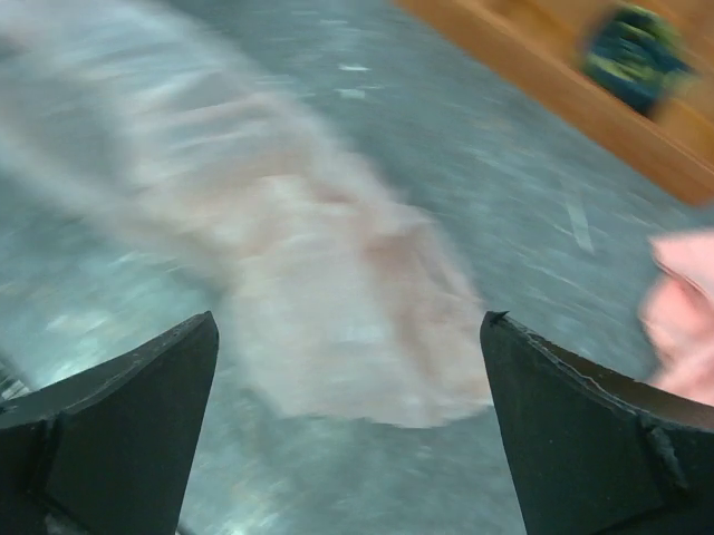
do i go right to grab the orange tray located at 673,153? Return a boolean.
True

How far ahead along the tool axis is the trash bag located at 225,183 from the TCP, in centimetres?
20.7

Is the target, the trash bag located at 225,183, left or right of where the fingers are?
left

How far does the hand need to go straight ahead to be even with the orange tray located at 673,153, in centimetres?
23.9

